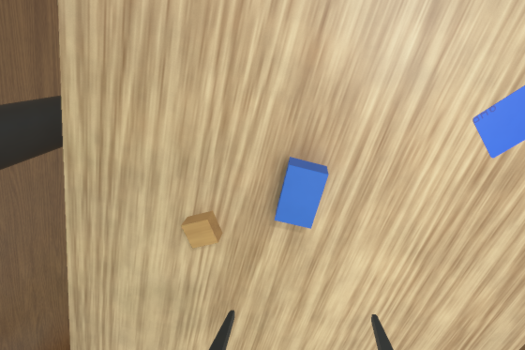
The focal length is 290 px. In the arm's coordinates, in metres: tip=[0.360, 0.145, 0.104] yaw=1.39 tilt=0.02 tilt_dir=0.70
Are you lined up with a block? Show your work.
Block: at (301, 192)
Spot straight below the gripper: (303, 178)
Error right in the picture ~ -0.002 m
Error up in the picture ~ -0.017 m
Picture right, in the arm's axes = (cos(yaw), sin(yaw)) = (cos(1.39), sin(1.39)) = (0.180, 0.984)
Picture up, in the arm's axes = (-sin(yaw), cos(yaw)) = (-0.984, 0.180)
Move = error right * picture right + error up * picture up = -0.002 * (0.180, 0.984) + (-0.017) * (-0.984, 0.180) = (0.016, -0.005) m
Target = tip + move = (0.360, 0.145) + (0.016, -0.005) = (0.376, 0.140) m
Length of the move = sqrt(0.016**2 + (-0.005)**2) = 0.017 m
Lined up (within 0.02 m)? 0.017 < 0.02, so yes
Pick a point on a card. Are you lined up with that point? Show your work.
Card: at (524, 113)
Spot straight below the gripper: (303, 178)
Error right in the picture ~ 0.224 m
Error up in the picture ~ 0.065 m
Picture right, in the arm's axes = (cos(yaw), sin(yaw)) = (cos(1.39), sin(1.39)) = (0.180, 0.984)
Picture up, in the arm's axes = (-sin(yaw), cos(yaw)) = (-0.984, 0.180)
Move = error right * picture right + error up * picture up = 0.224 * (0.180, 0.984) + 0.065 * (-0.984, 0.180) = (-0.024, 0.232) m
Target = tip + move = (0.360, 0.145) + (-0.024, 0.232) = (0.336, 0.377) m
Length of the move = sqrt((-0.024)**2 + 0.232**2) = 0.233 m
Lined up (within 0.02 m)? 0.233 >= 0.02, so no
